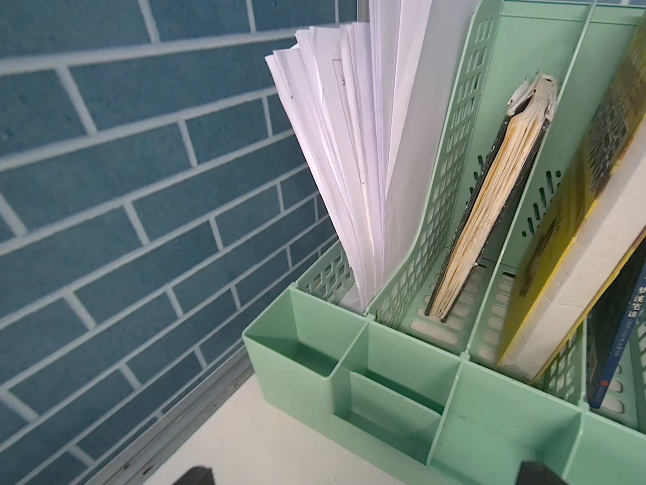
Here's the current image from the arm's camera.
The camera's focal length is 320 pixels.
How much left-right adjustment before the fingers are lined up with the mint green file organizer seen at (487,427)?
10.0 centimetres right.

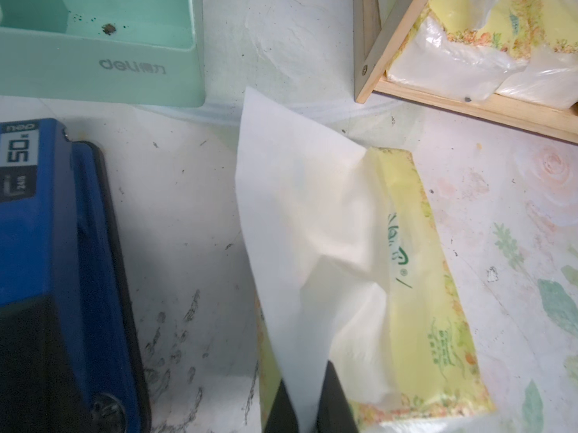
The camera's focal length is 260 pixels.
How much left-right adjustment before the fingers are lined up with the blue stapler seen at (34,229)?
10.1 centimetres left.

